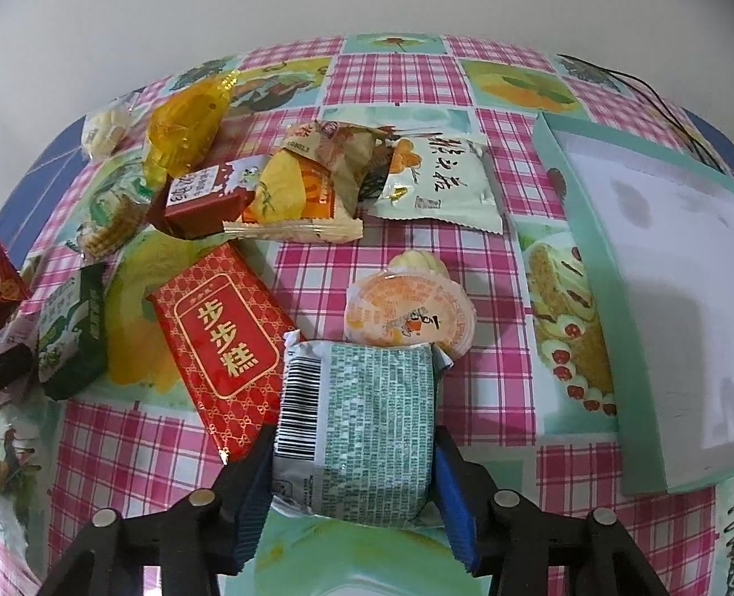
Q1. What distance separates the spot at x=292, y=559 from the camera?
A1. Somewhere near 98 mm.

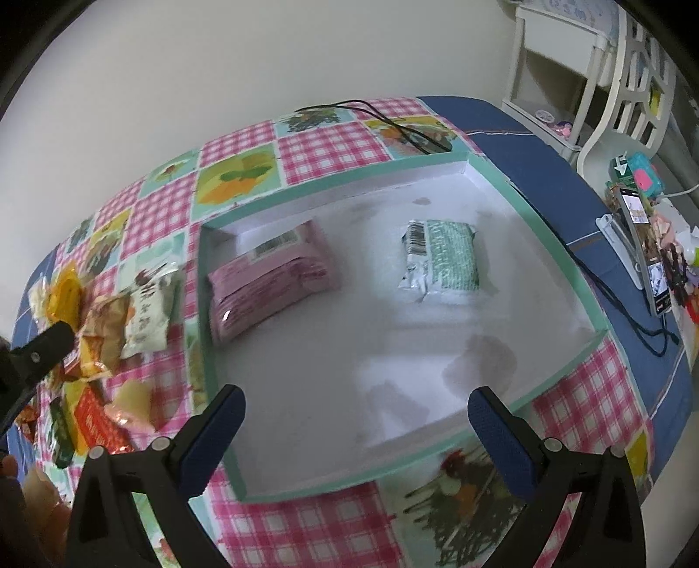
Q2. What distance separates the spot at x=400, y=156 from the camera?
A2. Somewhere near 275 mm.

